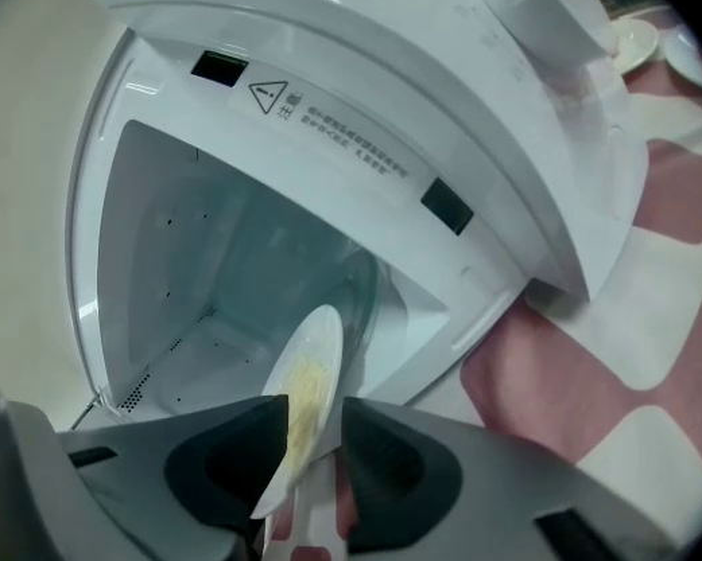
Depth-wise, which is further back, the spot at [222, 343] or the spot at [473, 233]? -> The spot at [222, 343]
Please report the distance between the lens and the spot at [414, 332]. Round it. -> 10 centimeters
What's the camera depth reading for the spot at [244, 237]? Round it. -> 30 centimeters
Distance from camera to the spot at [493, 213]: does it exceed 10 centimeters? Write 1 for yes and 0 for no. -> 0
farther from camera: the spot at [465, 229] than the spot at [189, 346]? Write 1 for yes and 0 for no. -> 0
